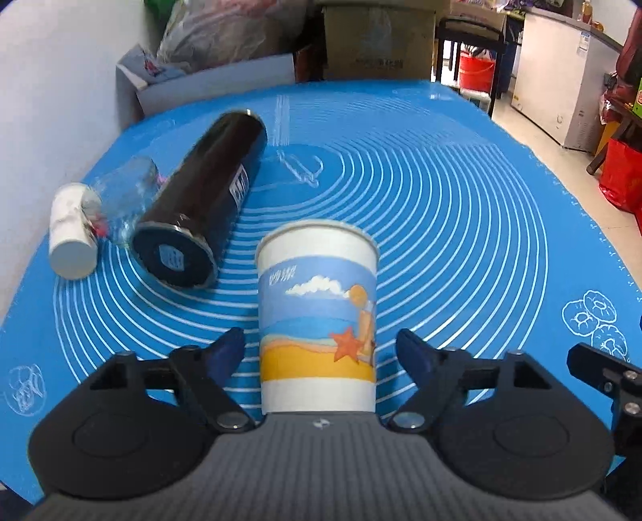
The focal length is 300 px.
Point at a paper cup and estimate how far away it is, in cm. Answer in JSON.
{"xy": [317, 317], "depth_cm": 11.8}
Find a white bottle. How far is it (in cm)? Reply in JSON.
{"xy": [72, 237], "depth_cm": 19.9}
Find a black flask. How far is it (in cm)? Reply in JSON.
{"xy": [201, 200], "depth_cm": 18.9}
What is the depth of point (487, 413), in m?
0.056
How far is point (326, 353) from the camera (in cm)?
11.3
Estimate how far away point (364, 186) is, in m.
0.281
